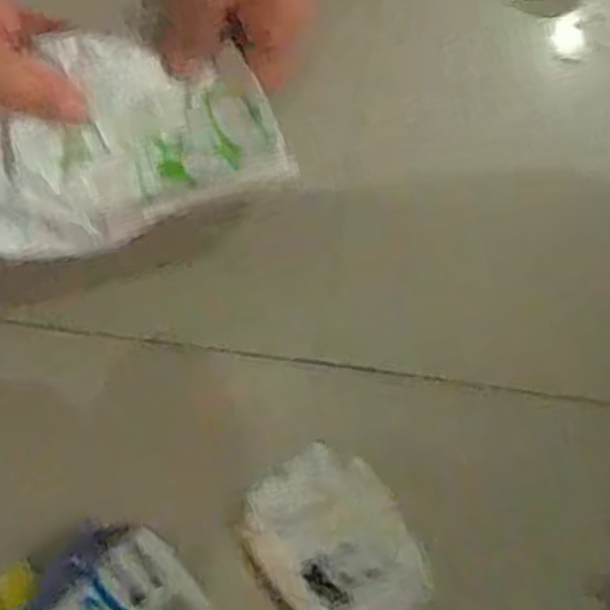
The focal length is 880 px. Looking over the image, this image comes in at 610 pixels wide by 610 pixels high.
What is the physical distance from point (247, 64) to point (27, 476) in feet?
1.104

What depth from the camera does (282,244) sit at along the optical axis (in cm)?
62.7

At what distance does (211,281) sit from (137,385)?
0.085 metres

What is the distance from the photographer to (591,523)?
532 mm

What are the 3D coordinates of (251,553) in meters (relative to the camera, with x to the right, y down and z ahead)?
(-0.032, 0.149, 0.546)

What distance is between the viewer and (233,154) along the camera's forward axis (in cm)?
38.4

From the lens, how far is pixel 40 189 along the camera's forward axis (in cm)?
38.2

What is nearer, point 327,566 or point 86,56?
point 86,56

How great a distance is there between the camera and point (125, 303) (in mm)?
599

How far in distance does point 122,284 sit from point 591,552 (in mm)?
342

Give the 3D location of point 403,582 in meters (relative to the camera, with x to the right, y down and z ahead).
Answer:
(0.057, 0.159, 0.519)

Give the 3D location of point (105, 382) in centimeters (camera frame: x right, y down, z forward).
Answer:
(-13.1, 5.1, 59.3)

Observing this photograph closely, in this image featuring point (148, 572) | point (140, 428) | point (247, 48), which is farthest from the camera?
point (140, 428)

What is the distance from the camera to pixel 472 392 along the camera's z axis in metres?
0.583

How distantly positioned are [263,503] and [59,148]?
261mm

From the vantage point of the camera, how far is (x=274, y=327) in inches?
23.66

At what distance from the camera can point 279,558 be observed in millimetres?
537

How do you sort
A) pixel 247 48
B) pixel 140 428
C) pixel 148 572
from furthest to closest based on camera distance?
pixel 140 428 > pixel 148 572 > pixel 247 48

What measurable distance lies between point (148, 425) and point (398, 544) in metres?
0.179

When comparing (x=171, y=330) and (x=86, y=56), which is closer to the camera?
(x=86, y=56)

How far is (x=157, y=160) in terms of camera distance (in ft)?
1.285

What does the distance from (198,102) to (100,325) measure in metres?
0.250

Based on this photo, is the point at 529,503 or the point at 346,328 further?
the point at 346,328
